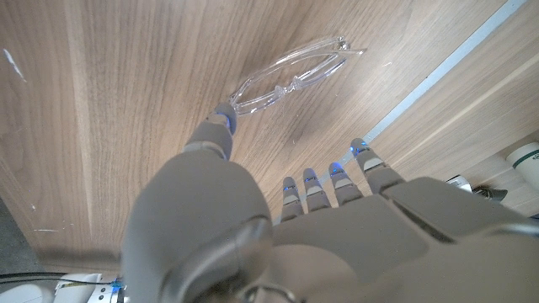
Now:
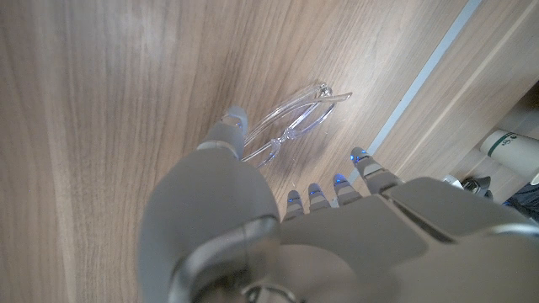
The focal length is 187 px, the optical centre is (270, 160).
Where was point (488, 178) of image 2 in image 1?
[504, 192]
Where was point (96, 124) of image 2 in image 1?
[110, 29]
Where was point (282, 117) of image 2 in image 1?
[293, 64]
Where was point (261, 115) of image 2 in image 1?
[271, 58]
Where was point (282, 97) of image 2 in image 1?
[296, 42]
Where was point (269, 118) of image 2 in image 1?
[280, 62]
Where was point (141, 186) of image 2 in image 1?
[149, 105]
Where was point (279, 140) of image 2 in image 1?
[284, 89]
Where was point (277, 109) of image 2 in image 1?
[289, 55]
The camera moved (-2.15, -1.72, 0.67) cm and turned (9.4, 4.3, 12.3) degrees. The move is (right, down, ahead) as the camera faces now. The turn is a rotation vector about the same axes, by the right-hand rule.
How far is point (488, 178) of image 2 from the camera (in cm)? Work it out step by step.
Match in image 1: (504, 192)
Lens distortion: small
Corrected for the turn = (504, 192) rotated by (-9.4, -4.3, -12.3) degrees = (479, 173)
Disparity in x = 479 - 488 = -9 px, too small to triangulate
Estimated depth ≈ 55.0 cm
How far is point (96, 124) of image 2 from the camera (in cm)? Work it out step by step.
Match in image 1: (110, 29)
Lens distortion: small, but non-square pixels can throw off triangulation
Estimated depth ≈ 15.8 cm
